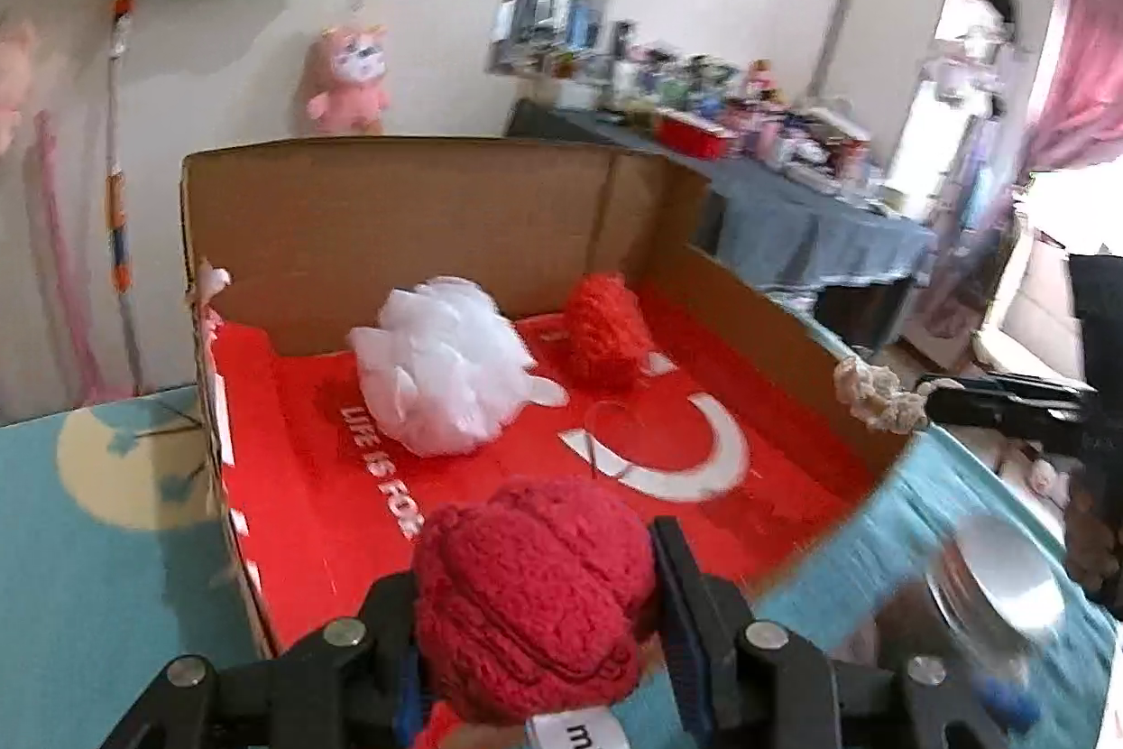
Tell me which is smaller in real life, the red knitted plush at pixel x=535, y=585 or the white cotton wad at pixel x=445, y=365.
The red knitted plush

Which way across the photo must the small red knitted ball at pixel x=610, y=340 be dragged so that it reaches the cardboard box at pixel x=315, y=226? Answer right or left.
Left

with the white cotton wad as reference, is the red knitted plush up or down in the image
Down

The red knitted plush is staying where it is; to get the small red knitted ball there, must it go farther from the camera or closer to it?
Closer

